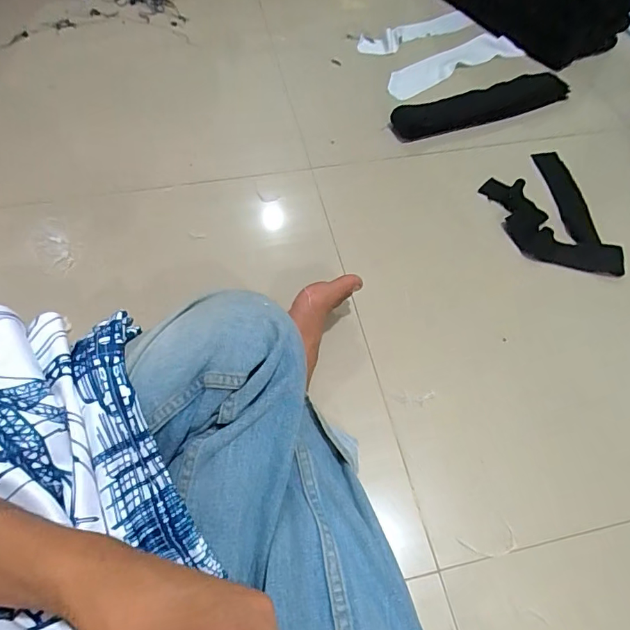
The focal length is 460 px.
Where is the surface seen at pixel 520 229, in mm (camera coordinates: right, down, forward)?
(306, -127, 685)

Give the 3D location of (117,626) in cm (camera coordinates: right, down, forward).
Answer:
(-8.6, 13.6, 20.0)

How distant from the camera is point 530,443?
1.741 ft

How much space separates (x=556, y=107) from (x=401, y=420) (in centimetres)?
69.2

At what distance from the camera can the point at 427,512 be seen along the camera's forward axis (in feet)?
1.62

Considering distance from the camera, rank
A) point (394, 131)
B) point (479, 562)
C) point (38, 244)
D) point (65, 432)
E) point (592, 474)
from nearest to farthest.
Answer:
point (65, 432) < point (479, 562) < point (592, 474) < point (38, 244) < point (394, 131)

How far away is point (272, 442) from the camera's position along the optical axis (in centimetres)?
40.1

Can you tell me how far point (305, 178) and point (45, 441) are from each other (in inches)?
21.24

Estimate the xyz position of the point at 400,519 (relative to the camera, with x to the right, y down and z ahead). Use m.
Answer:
(0.092, 0.218, 0.491)

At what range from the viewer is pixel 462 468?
20.27 inches

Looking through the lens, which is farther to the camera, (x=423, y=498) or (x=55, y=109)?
(x=55, y=109)

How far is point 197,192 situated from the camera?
28.37 inches

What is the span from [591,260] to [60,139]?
1.19m

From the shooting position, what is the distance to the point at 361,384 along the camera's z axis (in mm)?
562

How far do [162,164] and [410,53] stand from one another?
0.64m

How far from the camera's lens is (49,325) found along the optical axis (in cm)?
42.0

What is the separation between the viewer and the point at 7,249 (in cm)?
66.9

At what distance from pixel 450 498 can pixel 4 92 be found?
130.4 cm

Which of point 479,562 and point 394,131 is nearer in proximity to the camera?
point 479,562

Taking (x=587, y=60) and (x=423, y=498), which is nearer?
(x=423, y=498)

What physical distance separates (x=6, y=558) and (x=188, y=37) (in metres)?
1.09

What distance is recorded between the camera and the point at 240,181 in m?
0.75

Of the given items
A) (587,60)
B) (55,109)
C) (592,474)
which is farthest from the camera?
(55,109)
